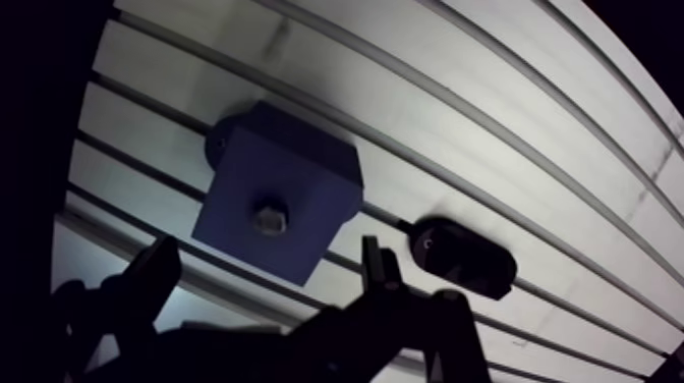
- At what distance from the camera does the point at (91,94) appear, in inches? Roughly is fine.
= 10
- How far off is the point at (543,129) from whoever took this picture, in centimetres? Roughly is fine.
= 26
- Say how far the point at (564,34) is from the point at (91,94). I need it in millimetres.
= 354
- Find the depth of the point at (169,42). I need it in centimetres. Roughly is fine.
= 24
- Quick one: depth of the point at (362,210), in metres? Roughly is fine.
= 0.29
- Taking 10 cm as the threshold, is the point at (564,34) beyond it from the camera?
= Yes
